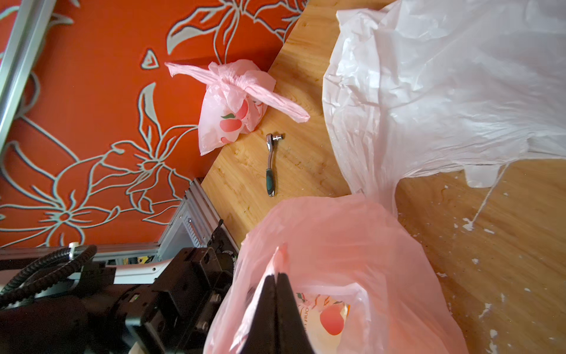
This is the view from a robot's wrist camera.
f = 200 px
Question: What's the depth to pixel (476, 129)? Answer in a sentence.
Answer: The camera's distance to pixel (476, 129) comes out to 0.300 m.

Question: Looking at this photo, what's the depth of pixel (312, 70)? Answer in a sentence.
Answer: The camera sees pixel (312, 70) at a depth of 0.509 m.

Question: What distance is pixel (510, 187) from the camera at? Answer in a sentence.
Answer: From the look of it, pixel (510, 187) is 0.273 m from the camera.

Question: What depth would a depth sensor at the camera report for pixel (424, 171)? Answer in a sentence.
Answer: Along the camera's viewing axis, pixel (424, 171) is 0.330 m out.

Question: Estimate the distance that separates pixel (257, 124) and pixel (424, 171). Answer in a sentence.
Answer: As the crow flies, pixel (257, 124) to pixel (424, 171) is 0.412 m.

Question: Find the distance between pixel (501, 217) and the camera. Answer in a sentence.
Answer: The distance between the lens and pixel (501, 217) is 0.272 m.

Question: Distance of pixel (257, 124) from camera < 1 m? Return a boolean.
Answer: true

